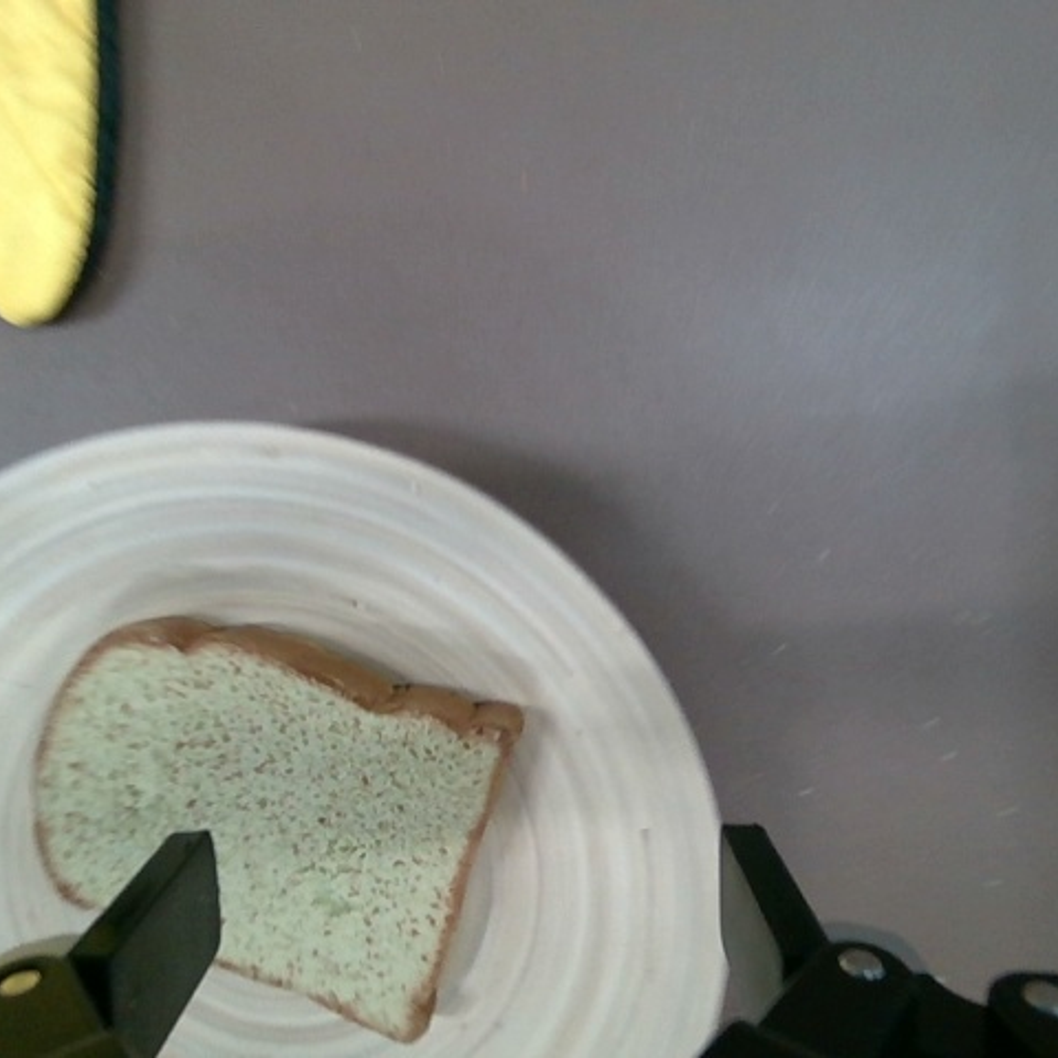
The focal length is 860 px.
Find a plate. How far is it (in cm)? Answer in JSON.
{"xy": [585, 662], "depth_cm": 24.8}
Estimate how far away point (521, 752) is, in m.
0.26
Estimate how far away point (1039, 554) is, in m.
0.27
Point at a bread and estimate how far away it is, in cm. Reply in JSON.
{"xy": [281, 794], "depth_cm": 27.0}
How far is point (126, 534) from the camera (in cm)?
25.9
